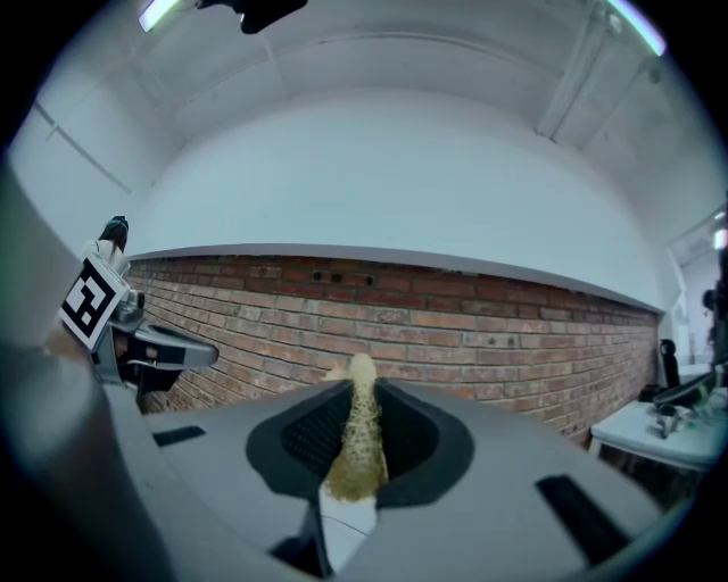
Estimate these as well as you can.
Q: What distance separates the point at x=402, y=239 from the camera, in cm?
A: 47.7 centimetres
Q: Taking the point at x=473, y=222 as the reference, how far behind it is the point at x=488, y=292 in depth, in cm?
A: 7.4 centimetres
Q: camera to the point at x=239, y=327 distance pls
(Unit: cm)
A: 58.3 centimetres
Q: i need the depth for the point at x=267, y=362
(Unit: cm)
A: 54.1 centimetres
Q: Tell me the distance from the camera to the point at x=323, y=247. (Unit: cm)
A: 50.8 centimetres
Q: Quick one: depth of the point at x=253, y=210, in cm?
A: 55.9 centimetres
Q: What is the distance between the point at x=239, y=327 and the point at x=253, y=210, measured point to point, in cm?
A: 46.2 centimetres
